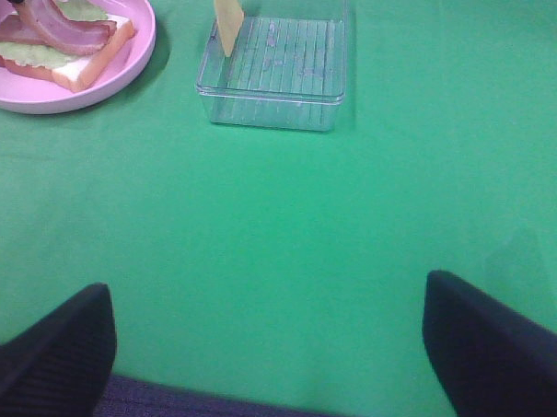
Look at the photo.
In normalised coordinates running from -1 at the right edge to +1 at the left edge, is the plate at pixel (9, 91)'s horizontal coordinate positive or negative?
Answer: Positive.
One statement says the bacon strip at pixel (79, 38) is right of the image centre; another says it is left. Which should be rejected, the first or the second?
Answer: The first.
